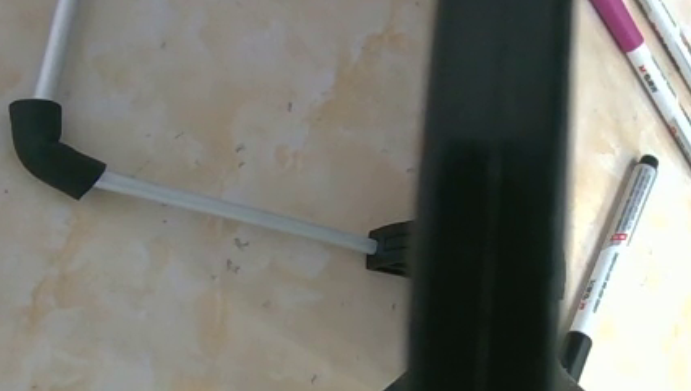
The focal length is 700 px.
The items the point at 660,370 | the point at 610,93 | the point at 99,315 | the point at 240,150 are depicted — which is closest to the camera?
the point at 99,315

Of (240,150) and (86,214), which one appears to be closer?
(86,214)

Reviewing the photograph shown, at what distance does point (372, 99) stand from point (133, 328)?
0.105 metres

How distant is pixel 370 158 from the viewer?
9.39 inches

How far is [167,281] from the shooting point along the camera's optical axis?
0.650 feet

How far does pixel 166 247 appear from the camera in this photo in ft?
0.655

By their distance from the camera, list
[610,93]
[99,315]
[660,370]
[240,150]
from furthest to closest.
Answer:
[610,93]
[660,370]
[240,150]
[99,315]

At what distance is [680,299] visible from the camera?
310mm

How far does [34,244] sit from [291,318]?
68mm

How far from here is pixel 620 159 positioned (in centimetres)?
30.7

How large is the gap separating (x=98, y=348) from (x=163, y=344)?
0.050 feet

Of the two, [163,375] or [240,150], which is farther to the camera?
[240,150]

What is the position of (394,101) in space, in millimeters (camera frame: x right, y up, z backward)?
(18, 33, -248)

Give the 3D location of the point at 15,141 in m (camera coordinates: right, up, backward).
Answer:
(-0.076, 0.012, -0.184)

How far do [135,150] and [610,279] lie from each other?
185mm

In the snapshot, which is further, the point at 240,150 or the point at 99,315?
the point at 240,150

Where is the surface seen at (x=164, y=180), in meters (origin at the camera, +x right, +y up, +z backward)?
(-0.047, 0.004, -0.204)

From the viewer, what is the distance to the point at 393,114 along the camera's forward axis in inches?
9.73

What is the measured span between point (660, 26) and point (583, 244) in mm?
133

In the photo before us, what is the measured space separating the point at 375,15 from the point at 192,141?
8.3cm

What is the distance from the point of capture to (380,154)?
0.790 ft

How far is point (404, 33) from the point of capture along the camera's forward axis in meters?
0.257

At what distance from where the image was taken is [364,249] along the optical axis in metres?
0.228
